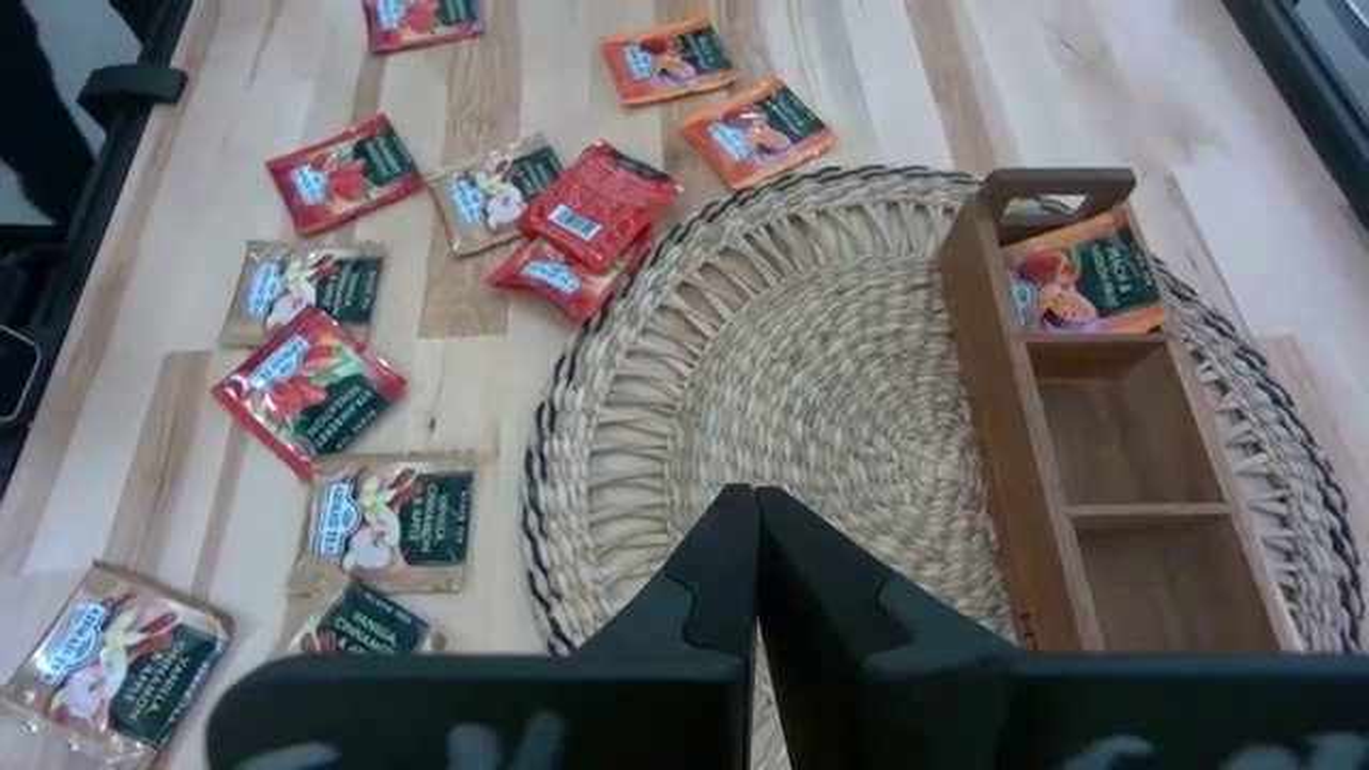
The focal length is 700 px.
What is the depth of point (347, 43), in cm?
45.8
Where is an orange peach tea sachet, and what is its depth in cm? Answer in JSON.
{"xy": [758, 135], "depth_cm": 42.3}
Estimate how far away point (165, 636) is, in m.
0.289
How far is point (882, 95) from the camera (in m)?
0.443
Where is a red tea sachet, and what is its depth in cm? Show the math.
Location: (349, 174)
Edge pixels: (285, 200), (408, 150)
Size in the image = sqrt((408 - 285)^2 + (200 - 150)^2) = 133 px
Real size ≈ 7.5 cm
Depth = focal length * real size / size in the image = 700 * 7.5 / 133 = 39.5 cm
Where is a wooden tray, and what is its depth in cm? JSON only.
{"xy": [1128, 548], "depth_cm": 30.1}
